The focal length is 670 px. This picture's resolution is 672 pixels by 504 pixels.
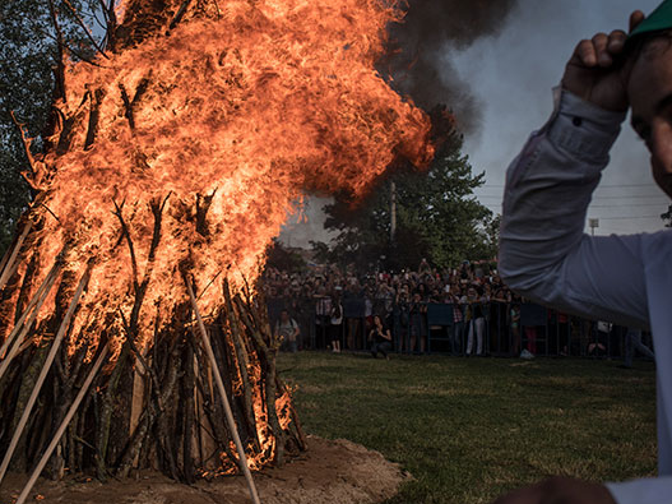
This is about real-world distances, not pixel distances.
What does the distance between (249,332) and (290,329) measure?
12.8m

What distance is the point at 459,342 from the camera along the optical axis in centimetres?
1744

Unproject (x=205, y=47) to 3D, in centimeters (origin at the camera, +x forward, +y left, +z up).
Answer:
(561, 108, 170)

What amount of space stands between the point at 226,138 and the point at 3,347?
2335mm

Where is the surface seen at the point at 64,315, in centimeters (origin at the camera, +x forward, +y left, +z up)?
(533, 214, -50)

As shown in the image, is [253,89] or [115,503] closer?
[115,503]

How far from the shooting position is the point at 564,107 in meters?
1.45

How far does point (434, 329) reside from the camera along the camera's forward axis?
59.4ft

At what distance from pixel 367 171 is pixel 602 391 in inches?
273

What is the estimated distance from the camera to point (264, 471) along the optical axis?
18.7ft

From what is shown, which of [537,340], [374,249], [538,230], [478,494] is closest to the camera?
[538,230]

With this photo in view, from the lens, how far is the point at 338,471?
233 inches

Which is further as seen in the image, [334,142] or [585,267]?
[334,142]

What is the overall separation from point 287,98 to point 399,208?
136 feet

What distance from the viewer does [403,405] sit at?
409 inches

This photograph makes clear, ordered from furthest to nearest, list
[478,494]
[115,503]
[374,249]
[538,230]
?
[374,249] > [478,494] > [115,503] > [538,230]

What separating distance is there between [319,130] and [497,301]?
37.0 ft

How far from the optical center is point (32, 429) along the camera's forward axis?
5.38 meters

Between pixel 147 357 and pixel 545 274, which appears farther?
pixel 147 357

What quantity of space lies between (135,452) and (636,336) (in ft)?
34.6

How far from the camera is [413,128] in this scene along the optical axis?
6570 millimetres

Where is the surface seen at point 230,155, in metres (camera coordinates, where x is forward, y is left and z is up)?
(5.65, 0.89, 0.81)

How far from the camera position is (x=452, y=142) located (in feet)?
124
